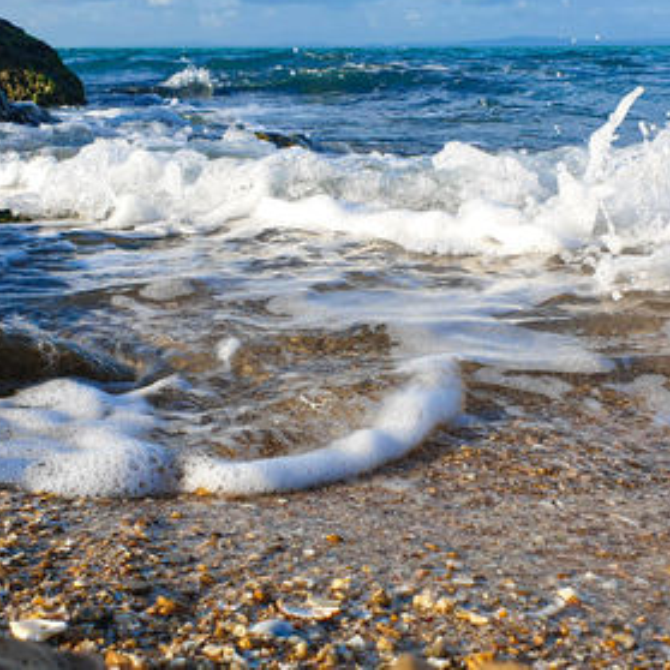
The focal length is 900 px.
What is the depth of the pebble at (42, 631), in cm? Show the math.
Edge pixels: (8, 625), (68, 629)
Physical size ≈ 9.5 cm
Size in the image = √((68 - 8)² + (629 - 625)²) = 60 px
Distance = focal length · physical size / size in the image = 900 · 9.5 / 60 = 142.5 cm
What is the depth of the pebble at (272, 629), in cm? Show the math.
Edge pixels: (249, 628), (294, 628)
Physical size ≈ 7.4 cm
Size in the image = 294 - 249 = 45 px
Distance = focal length · physical size / size in the image = 900 · 7.4 / 45 = 148.0 cm
